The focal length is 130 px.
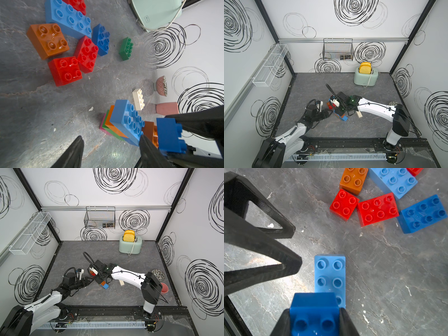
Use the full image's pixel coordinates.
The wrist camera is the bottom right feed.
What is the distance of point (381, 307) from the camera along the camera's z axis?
221mm

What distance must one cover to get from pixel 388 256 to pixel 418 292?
6.2 centimetres

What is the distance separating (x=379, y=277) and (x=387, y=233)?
0.206ft

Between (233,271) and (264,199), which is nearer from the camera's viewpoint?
(233,271)

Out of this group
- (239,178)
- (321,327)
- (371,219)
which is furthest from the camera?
(371,219)

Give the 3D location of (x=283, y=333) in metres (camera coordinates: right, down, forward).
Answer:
(-0.029, 0.040, 0.071)

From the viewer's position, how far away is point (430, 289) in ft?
0.724

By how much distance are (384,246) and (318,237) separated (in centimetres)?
10.0

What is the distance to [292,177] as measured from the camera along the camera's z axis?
203 mm

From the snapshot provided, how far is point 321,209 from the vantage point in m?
0.208

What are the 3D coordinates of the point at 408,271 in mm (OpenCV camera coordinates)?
(103, 25, 218)

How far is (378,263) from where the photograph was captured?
21.6 centimetres

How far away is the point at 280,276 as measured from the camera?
0.107 metres

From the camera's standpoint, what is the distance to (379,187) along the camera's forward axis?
20.6 cm

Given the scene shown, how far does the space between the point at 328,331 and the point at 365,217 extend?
0.469 ft

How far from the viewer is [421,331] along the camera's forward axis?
0.737 feet
